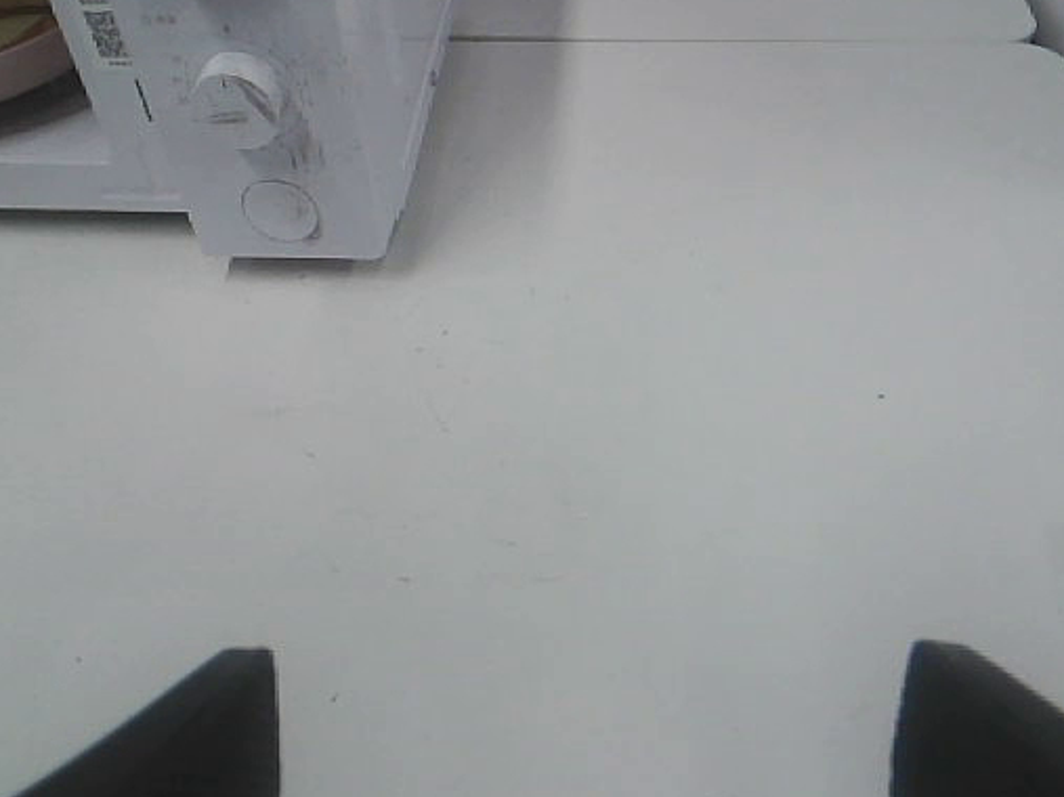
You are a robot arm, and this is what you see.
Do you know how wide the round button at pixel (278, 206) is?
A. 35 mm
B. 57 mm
A
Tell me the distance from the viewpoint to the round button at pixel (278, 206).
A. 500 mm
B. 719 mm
A
